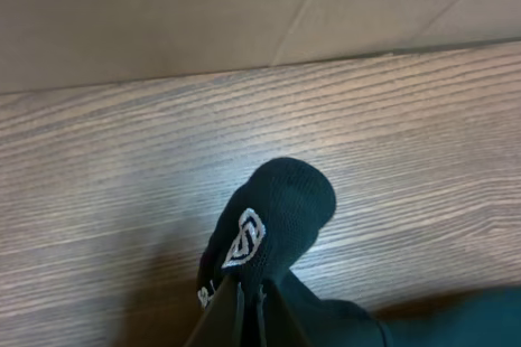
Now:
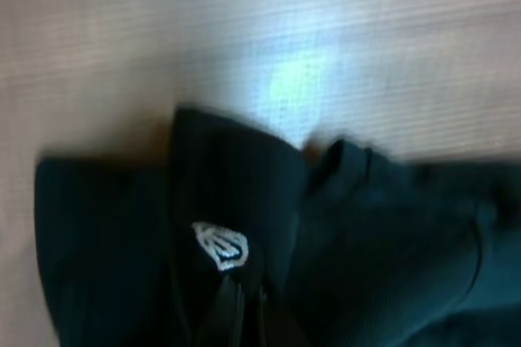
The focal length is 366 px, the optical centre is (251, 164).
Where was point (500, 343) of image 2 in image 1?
out of view
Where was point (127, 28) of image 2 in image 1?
[74, 278]
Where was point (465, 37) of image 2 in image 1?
[349, 266]
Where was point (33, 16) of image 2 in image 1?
out of view
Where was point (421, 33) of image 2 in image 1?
[314, 265]
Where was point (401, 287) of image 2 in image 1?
out of view
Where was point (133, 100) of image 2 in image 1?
[74, 340]
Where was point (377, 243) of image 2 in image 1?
out of view
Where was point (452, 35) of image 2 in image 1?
[338, 265]
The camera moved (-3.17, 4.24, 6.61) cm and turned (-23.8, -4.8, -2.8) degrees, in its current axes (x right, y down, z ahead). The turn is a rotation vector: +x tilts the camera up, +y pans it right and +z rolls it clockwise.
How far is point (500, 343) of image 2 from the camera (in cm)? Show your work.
Same point in image 1: out of view, so can't triangulate
Depth ≈ 25.3 cm
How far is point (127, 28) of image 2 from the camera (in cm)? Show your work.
Same point in image 1: (74, 278)
Lens distortion: small
Without the rotation = (74, 278) rotated by (23.8, 4.8, 2.8) degrees = (115, 114)
Shift in y = 114 − 28 = 86 px
Pixels from centre = 114 − 164 = -50 px
Depth = (focal length × move down − pixels from centre × move ahead) ÷ shift = (366 × 4.24 − (-50) × 6.61) ÷ 86 = (1551.84 − (-330.5)) ÷ 86 = 1882.34 ÷ 86 = 21.9 cm
